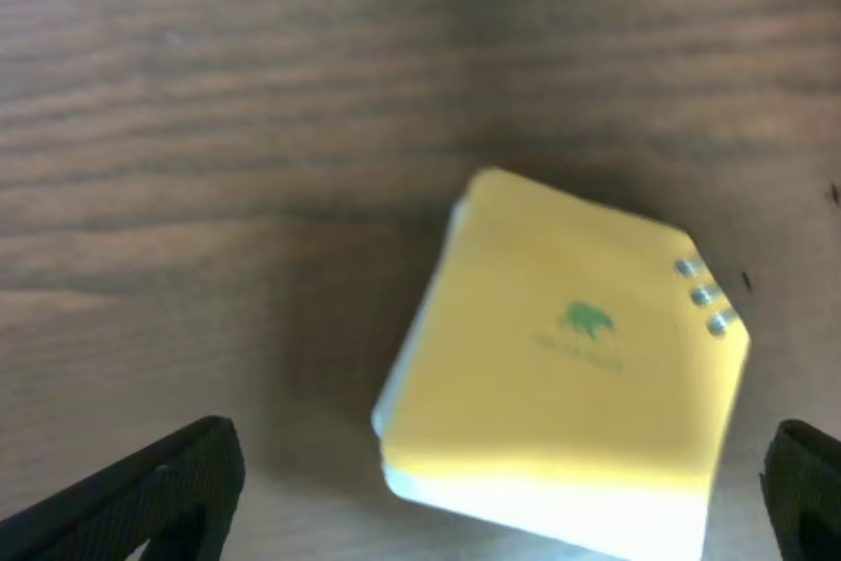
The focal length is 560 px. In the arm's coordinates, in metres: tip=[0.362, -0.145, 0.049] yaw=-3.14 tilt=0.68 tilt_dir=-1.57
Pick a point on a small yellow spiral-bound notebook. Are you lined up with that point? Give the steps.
Small yellow spiral-bound notebook: at (553, 407)
Going straight down, the gripper lands at: (493, 433)
Error right in the image: about 0.014 m
Error up in the image: about 0.006 m
Image right, in the arm's axes = (cos(yaw), sin(yaw)) = (cos(-3.14), sin(-3.14)) = (-1.000, -0.002)
Image up, in the arm's axes = (-sin(yaw), cos(yaw)) = (0.002, -1.000)
Move = error right * image right + error up * image up = 0.014 * (-1.000, -0.002) + 0.006 * (0.002, -1.000) = (-0.014, -0.006) m
Target = tip + move = (0.362, -0.145) + (-0.014, -0.006) = (0.348, -0.151) m
Distance to move = sqrt((-0.014)^2 + (-0.006)^2) = 0.015 m
Lined up (within 0.02 m)? 0.015 < 0.02, so yes
